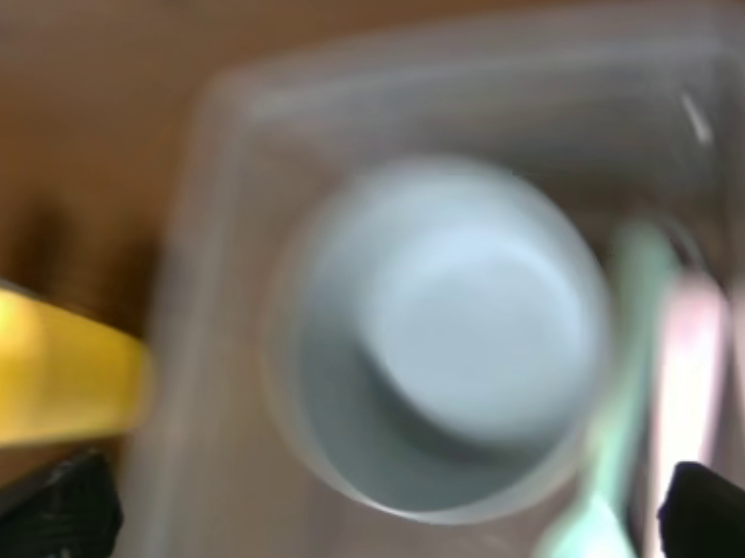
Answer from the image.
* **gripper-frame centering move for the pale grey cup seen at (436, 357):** Right by 2.3 cm, then down by 7.5 cm
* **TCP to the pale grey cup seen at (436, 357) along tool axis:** 16.4 cm
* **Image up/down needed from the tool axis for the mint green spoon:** Down
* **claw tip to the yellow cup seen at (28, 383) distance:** 26.1 cm
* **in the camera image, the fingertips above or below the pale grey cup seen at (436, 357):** Below
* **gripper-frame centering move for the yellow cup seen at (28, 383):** Left by 16.6 cm, then down by 9.8 cm
